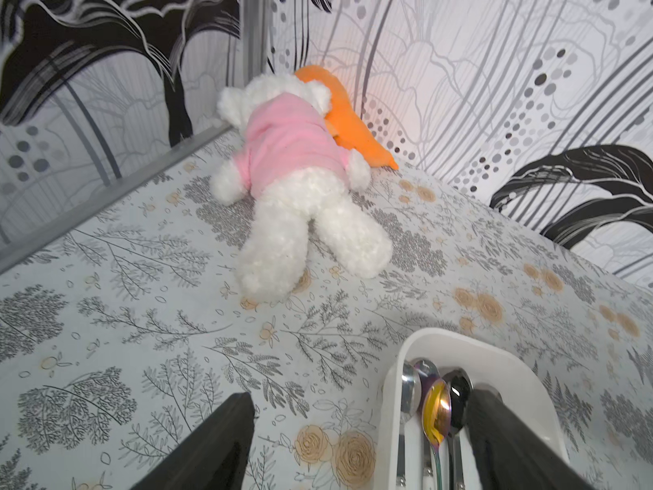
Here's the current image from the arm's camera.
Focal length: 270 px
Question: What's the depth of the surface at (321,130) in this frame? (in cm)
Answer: 35.3 centimeters, roughly.

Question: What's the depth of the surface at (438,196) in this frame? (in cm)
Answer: 50.0 centimeters, roughly.

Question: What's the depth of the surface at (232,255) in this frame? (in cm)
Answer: 33.6 centimeters, roughly.

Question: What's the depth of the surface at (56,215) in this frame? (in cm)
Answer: 36.5 centimeters, roughly.

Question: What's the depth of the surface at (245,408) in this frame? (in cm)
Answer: 9.3 centimeters, roughly.

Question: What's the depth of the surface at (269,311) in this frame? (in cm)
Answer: 30.5 centimeters, roughly.

